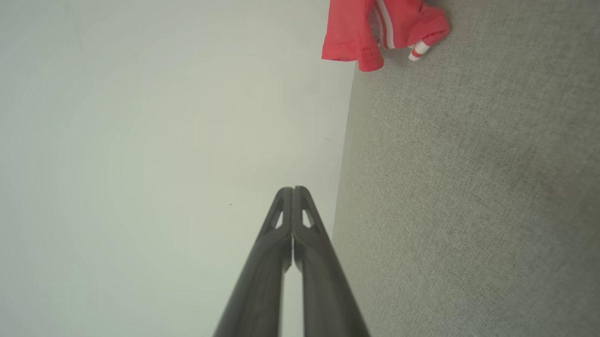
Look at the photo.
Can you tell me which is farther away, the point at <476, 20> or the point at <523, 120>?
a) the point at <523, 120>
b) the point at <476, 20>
b
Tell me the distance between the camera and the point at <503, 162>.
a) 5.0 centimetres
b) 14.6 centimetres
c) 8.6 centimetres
b
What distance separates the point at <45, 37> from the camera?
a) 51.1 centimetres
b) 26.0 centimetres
a
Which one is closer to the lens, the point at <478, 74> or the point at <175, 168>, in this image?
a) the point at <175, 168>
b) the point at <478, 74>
b
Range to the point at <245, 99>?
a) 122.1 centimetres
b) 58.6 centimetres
b
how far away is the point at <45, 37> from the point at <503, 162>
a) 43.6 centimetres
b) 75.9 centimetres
b
